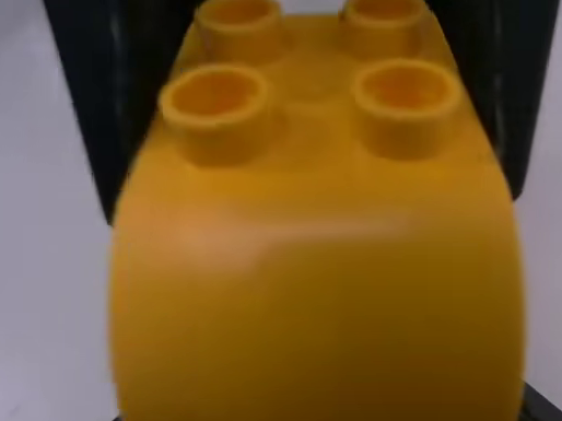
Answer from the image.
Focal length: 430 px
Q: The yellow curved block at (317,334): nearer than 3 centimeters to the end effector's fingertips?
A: no
